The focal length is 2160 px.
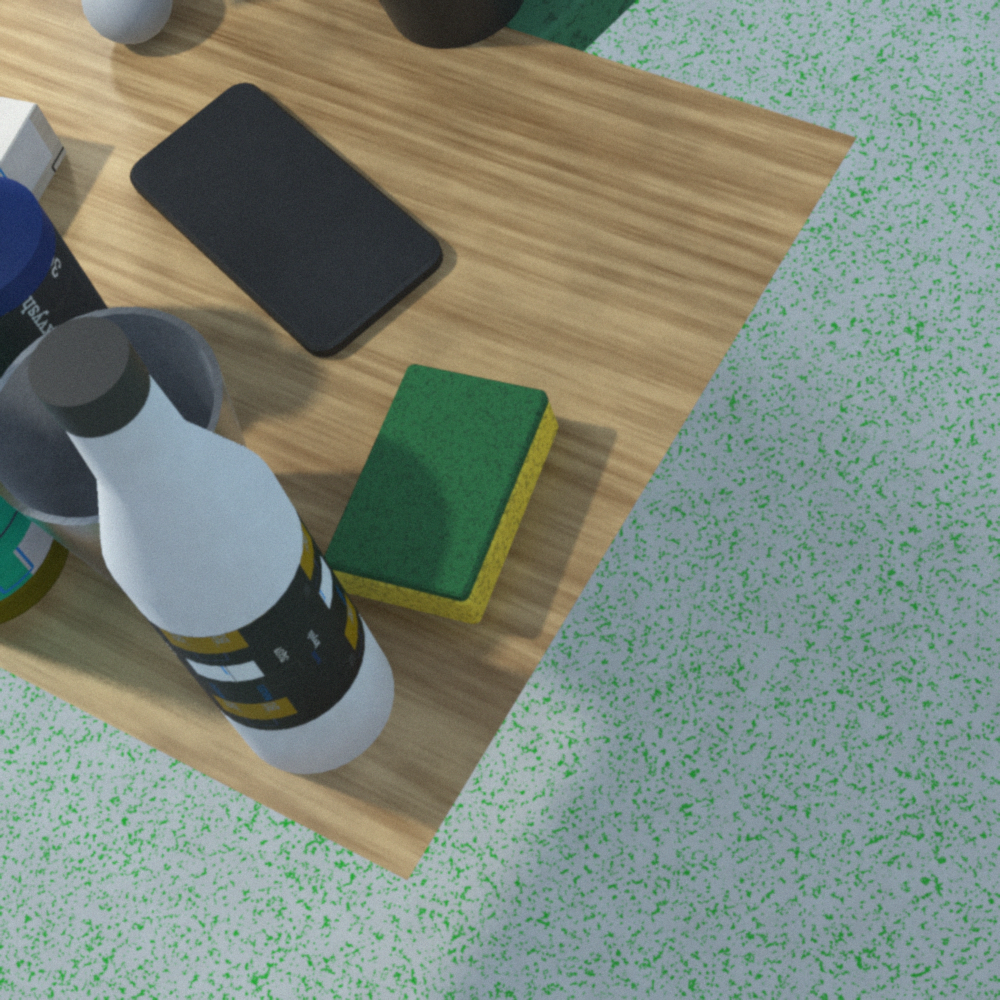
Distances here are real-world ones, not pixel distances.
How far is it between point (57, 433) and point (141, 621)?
81 millimetres

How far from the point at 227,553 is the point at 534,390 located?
19.1 cm

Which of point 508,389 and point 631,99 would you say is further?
point 631,99

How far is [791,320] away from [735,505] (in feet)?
0.59

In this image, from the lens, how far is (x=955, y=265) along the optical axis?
1.78m

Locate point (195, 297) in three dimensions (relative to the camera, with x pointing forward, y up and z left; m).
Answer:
(0.908, 0.085, 0.128)

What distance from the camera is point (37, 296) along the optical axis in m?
0.83

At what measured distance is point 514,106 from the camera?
921 millimetres

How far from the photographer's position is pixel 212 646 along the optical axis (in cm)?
69.5

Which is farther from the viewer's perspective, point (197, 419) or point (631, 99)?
point (631, 99)

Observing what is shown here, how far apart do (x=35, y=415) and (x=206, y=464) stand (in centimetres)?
16.8

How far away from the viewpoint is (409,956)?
1.59 m

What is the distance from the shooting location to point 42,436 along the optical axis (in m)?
0.80

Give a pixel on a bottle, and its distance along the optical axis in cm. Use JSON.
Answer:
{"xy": [216, 558], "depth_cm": 66.1}

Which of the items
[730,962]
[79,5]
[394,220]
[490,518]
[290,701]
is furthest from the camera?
[730,962]

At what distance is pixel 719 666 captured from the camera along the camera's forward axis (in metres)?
1.65

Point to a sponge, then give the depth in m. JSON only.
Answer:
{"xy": [443, 492], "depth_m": 0.803}

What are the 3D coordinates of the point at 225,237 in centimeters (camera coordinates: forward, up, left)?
(91.0, 11.0, 11.6)

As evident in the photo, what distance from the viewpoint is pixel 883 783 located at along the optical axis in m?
1.58
